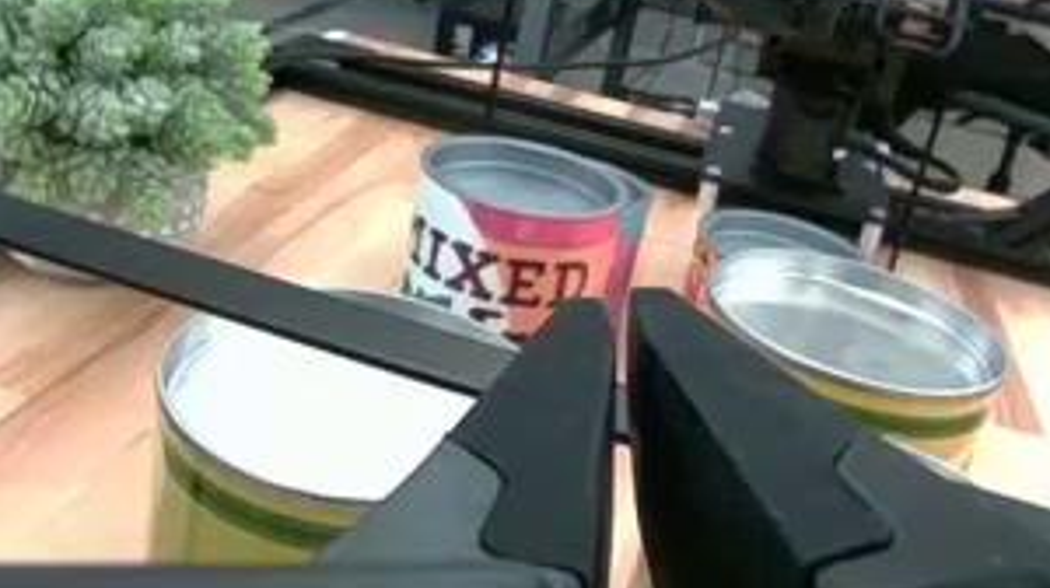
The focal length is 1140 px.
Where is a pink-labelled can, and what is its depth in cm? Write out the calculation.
Pixel: (516, 225)
Endpoints: (415, 225), (615, 256)
Apparent size = √((615 − 415)² + (256 − 225)²) = 202 px
Real size ≈ 4.8 cm
Depth = focal length × real size / apparent size = 1140 × 4.8 / 202 = 27.1 cm
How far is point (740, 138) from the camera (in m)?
0.80
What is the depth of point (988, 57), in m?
2.32
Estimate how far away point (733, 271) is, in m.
0.27
